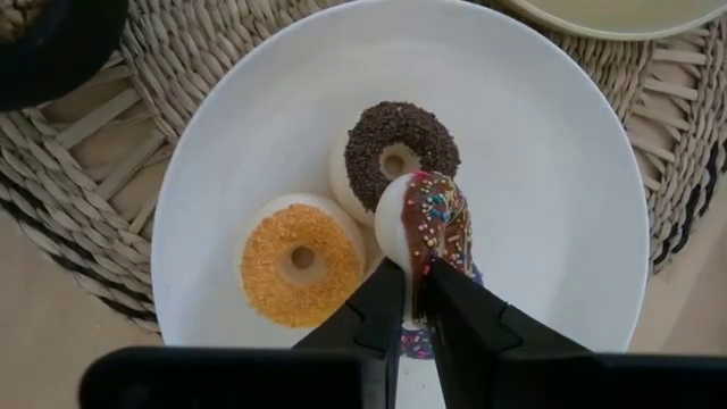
The straight-line distance between the surface at (616, 82) and the surface at (498, 261) is 107 mm.
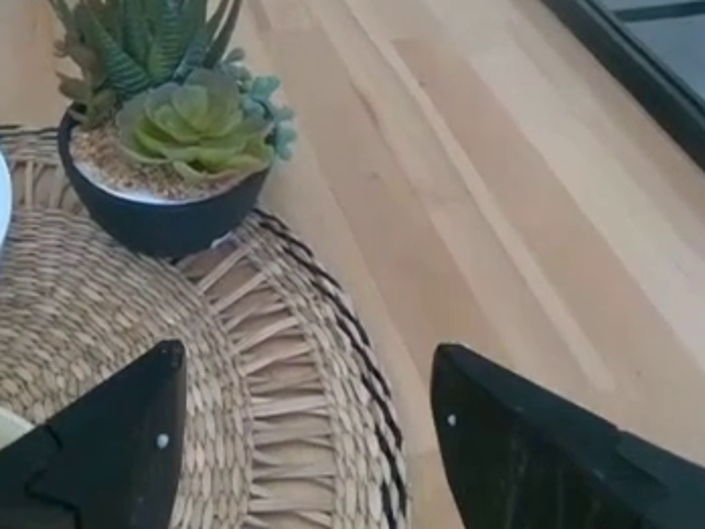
The straight-line distance between the surface at (564, 225) and the surface at (667, 5) is 2227 mm.
